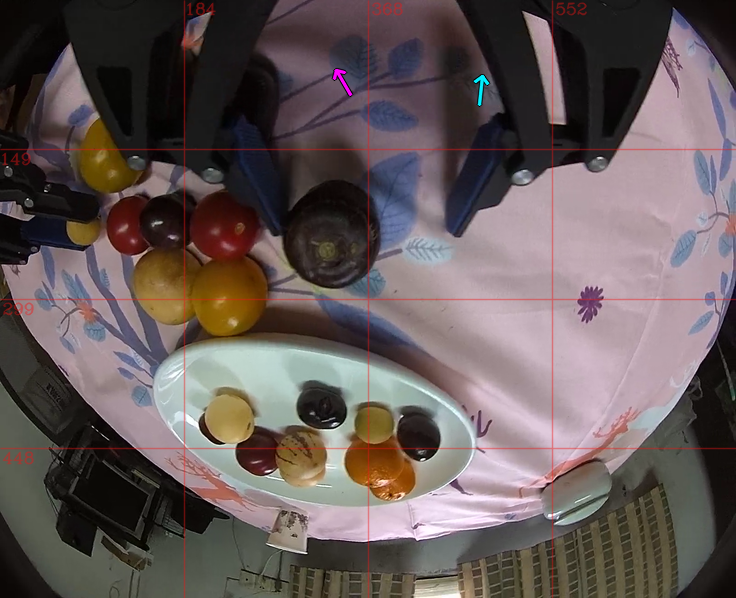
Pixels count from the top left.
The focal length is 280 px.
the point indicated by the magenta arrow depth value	82 mm.
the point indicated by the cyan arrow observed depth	80 mm.
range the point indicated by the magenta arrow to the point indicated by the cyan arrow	60 mm.
